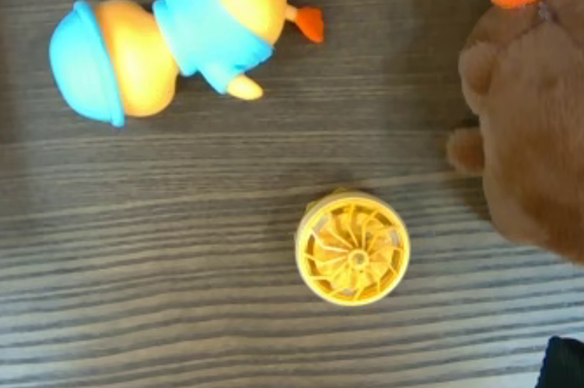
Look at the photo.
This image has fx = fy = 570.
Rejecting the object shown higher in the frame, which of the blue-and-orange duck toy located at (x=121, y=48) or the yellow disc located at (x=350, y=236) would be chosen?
The yellow disc

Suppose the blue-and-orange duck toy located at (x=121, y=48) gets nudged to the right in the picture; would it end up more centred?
Yes

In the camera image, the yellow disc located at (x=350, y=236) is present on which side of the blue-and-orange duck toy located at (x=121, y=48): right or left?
Right

